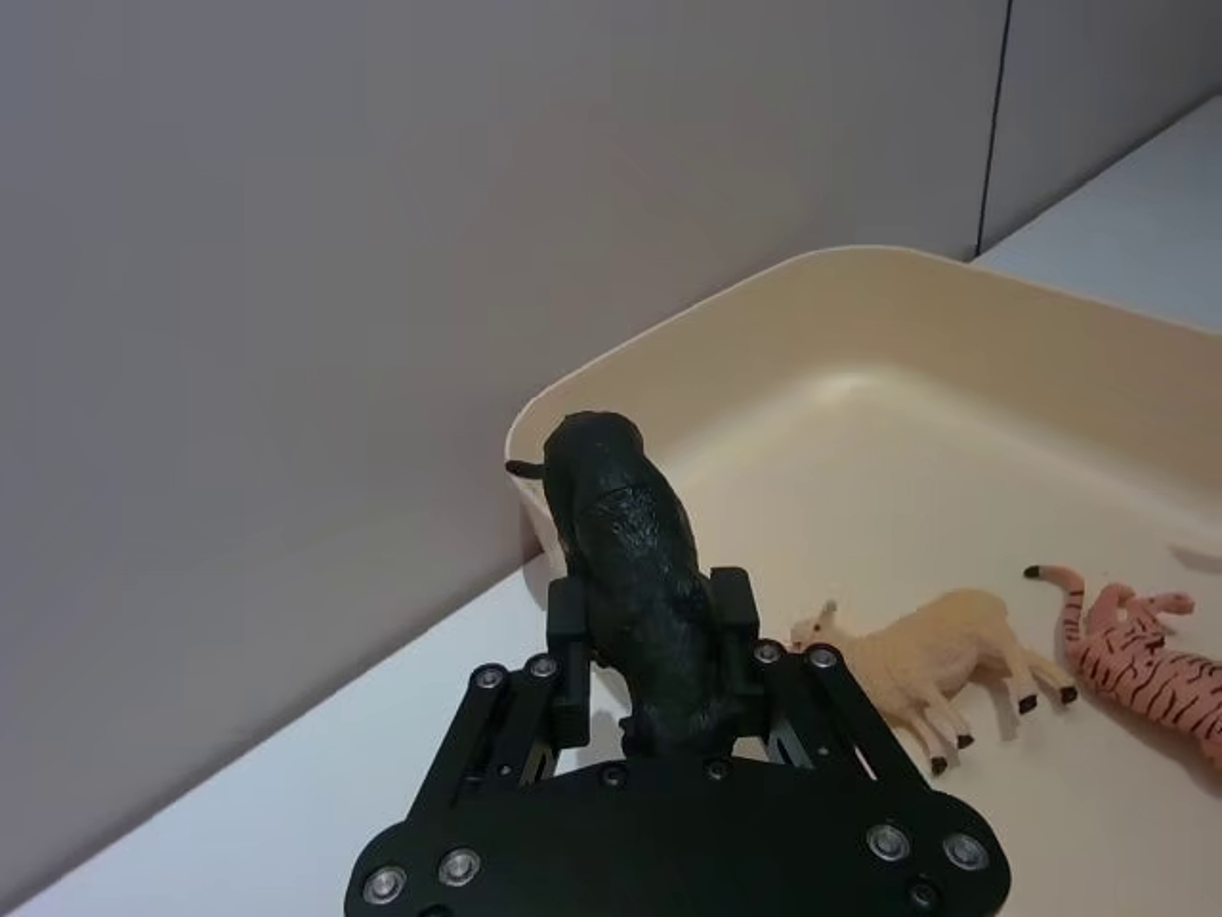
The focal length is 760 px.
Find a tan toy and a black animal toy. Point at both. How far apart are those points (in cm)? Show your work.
Tan toy: pixel (948, 648), depth ≈ 26.5 cm
Black animal toy: pixel (627, 543), depth ≈ 16.6 cm
Gap in the image plane ≈ 12.5 cm
Depth gap = 26.5 - 16.6 = 9.9 cm
Total distance = √(gap in the image plane² + depth gap²) = √(12.5² + 9.9²) = 15.9 cm
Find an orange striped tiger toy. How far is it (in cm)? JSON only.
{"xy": [1146, 648], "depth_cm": 25.5}
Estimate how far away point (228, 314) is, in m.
0.241
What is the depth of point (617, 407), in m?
0.362
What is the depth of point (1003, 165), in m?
0.522
